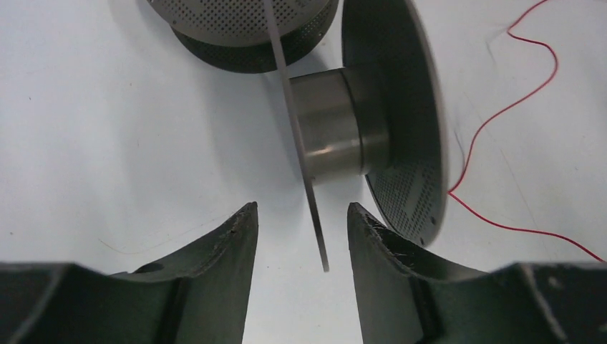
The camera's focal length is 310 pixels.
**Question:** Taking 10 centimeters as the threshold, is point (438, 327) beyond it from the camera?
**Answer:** no

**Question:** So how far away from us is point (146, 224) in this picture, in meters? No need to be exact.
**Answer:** 0.32 meters

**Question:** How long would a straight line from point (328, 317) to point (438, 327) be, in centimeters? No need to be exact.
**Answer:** 29 centimeters

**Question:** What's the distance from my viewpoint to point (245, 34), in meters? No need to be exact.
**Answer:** 0.27 meters

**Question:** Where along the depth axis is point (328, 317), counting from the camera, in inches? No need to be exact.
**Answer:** 12 inches

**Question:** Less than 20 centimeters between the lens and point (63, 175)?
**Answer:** no

